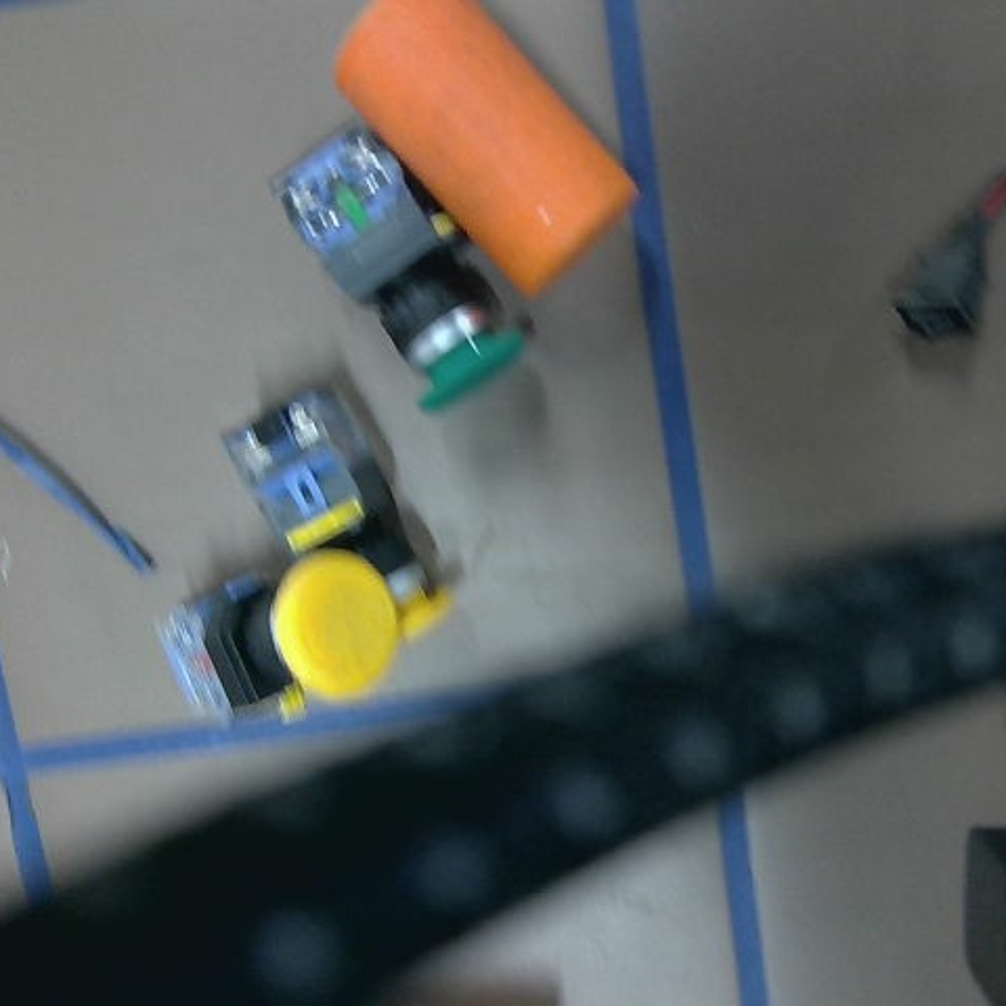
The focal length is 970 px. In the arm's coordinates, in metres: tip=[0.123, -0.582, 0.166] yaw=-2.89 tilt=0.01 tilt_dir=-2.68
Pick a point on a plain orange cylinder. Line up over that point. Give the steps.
Plain orange cylinder: pixel (428, 72)
Going straight down, the gripper lands at: (620, 624)
Offset right in the image ≈ -0.051 m
Offset up in the image ≈ 0.165 m
Image right, in the arm's axes = (cos(yaw), sin(yaw)) = (cos(-2.89), sin(-2.89)) = (-0.969, -0.249)
Image up, in the arm's axes = (-sin(yaw), cos(yaw)) = (0.249, -0.969)
Move = offset right × image right + offset up × image up = -0.051 × (-0.969, -0.249) + 0.165 × (0.249, -0.969) = (0.091, -0.147) m
Target = tip + move = (0.123, -0.582) + (0.091, -0.147) = (0.214, -0.729) m
Length of the move = √(0.091² + (-0.147)²) = 0.173 m
Lined up before the move (within 0.02 m)? 0.173 ≥ 0.02, so no
